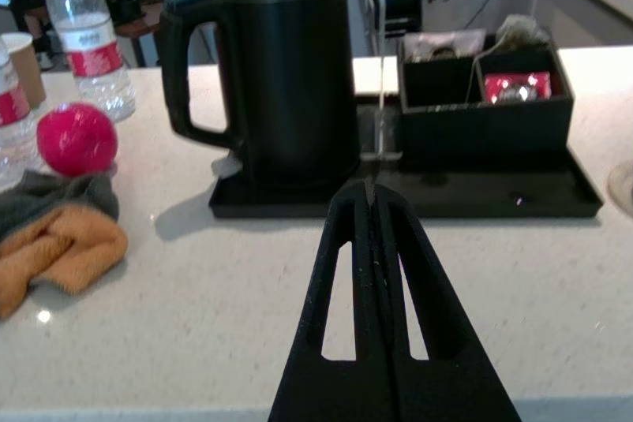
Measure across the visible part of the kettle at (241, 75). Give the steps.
Real size ≈ 17.2 cm
Opposite edges: (163, 81), (352, 69)
Size in the image = √((352 − 163)² + (81 − 69)²) = 189 px
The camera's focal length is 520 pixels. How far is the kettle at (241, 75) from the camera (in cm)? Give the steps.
Distance = focal length × real size / size in the image = 520 × 17.2 / 189 = 47.3 cm
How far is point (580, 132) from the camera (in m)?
0.587
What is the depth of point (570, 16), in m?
1.242
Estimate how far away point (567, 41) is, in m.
1.271
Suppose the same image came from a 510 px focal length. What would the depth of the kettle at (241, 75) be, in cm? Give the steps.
Distance = focal length × real size / size in the image = 510 × 17.2 / 189 = 46.4 cm
